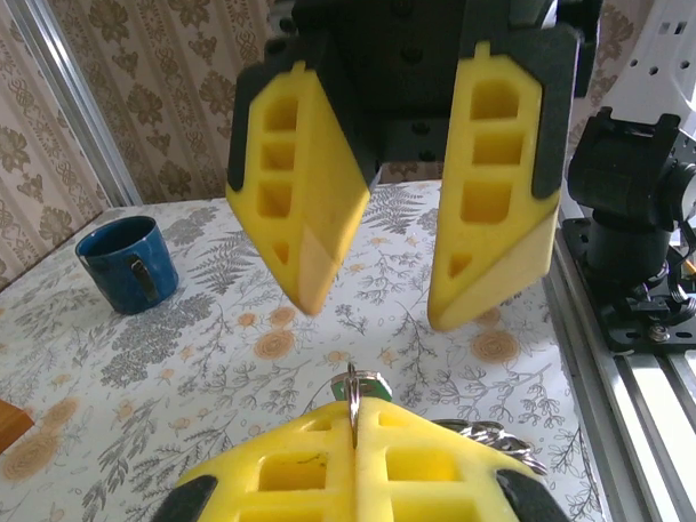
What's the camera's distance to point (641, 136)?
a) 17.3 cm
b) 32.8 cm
b
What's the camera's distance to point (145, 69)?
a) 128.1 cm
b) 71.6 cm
b
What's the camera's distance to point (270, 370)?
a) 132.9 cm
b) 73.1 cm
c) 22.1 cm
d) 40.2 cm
d
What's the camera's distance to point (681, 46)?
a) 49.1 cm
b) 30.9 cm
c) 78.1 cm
b
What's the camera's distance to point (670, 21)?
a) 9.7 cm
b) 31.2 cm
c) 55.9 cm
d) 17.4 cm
b
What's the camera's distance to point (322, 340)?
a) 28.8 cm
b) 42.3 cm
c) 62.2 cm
b
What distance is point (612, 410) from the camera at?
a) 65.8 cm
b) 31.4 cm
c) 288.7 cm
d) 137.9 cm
b
